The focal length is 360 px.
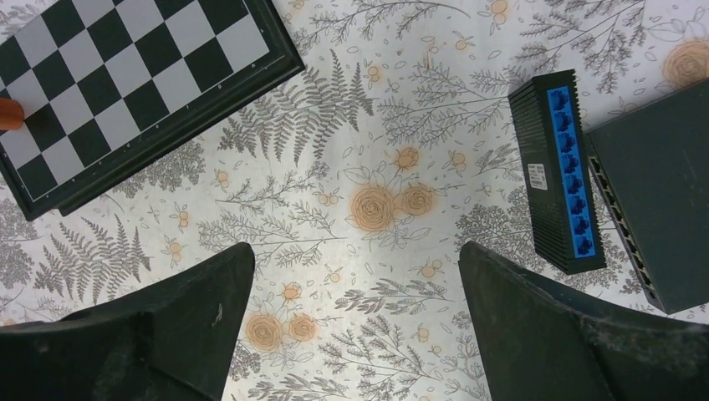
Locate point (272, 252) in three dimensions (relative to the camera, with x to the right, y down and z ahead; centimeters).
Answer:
(-8.5, 4.8, 36.0)

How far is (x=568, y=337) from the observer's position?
0.073 meters

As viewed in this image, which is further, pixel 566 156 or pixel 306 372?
pixel 306 372

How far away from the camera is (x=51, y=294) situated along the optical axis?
41.0cm

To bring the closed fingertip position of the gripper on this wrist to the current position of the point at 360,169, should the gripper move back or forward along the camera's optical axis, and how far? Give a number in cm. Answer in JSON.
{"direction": "forward", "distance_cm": 18.6}

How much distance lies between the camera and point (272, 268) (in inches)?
14.23

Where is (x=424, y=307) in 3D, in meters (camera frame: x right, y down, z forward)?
(0.062, 0.097, 0.340)

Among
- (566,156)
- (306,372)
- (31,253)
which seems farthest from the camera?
(31,253)

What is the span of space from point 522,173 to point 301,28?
0.780ft

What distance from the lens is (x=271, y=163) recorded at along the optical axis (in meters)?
0.350

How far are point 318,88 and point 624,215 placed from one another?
27.6cm

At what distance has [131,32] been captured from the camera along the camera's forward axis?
31.7 centimetres

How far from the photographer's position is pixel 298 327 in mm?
364

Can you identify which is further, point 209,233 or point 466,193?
point 209,233

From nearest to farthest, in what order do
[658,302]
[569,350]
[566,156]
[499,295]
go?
[569,350]
[499,295]
[566,156]
[658,302]

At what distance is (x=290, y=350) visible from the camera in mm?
368

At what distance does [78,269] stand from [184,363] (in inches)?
16.19

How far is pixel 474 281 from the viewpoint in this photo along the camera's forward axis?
132 millimetres

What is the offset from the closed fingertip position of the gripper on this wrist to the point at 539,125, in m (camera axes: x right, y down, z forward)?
(0.128, -0.074, 0.103)

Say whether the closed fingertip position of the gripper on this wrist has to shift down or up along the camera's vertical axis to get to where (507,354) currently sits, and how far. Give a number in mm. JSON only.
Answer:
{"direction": "down", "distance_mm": 25}

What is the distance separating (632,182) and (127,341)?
0.332m

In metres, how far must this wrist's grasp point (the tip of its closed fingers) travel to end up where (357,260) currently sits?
0.200

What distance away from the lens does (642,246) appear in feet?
0.917

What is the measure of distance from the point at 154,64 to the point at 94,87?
0.066 m

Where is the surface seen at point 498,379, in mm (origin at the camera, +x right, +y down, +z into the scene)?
(43, 54, 111)

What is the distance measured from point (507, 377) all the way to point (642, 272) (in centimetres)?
27.2

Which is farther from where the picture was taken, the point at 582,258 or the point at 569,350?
the point at 582,258
